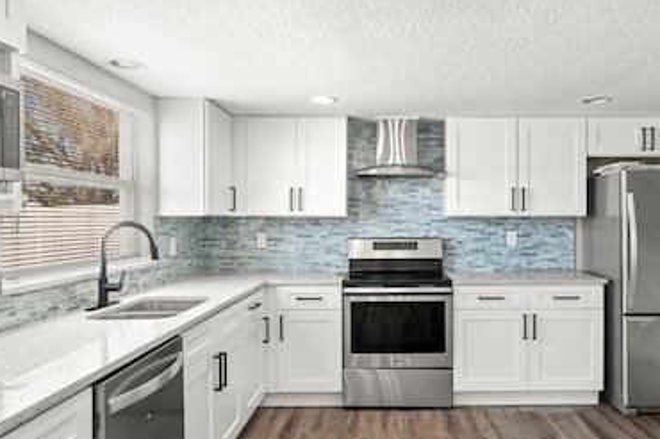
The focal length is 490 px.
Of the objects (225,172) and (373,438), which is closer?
(373,438)

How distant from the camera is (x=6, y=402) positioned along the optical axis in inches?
51.7

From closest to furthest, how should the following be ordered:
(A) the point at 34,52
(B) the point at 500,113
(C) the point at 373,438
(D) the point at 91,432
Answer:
1. (D) the point at 91,432
2. (A) the point at 34,52
3. (C) the point at 373,438
4. (B) the point at 500,113

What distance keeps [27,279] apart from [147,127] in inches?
54.0

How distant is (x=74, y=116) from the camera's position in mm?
2750

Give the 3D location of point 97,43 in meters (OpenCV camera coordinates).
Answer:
(-1.05, -0.81, 2.39)

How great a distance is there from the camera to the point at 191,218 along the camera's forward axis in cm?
401

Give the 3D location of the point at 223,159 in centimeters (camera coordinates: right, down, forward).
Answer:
(-75, -44, 370)

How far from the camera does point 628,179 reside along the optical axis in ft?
10.3

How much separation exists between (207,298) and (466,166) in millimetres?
2137

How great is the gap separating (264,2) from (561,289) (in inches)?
109

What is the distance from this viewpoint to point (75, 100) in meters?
2.76

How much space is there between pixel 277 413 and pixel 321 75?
7.62 feet

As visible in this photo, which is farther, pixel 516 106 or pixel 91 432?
pixel 516 106

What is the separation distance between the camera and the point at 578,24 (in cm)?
187

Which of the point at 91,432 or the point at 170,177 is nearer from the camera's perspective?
the point at 91,432

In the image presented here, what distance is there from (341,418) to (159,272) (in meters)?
1.58

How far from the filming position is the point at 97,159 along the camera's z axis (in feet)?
9.64

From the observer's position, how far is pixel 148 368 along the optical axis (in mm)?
1816

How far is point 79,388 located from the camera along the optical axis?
1466mm

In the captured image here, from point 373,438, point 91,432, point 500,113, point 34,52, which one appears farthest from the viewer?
point 500,113

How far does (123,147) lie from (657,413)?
3962 millimetres

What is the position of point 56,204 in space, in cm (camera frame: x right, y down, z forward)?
(-133, -8, 261)
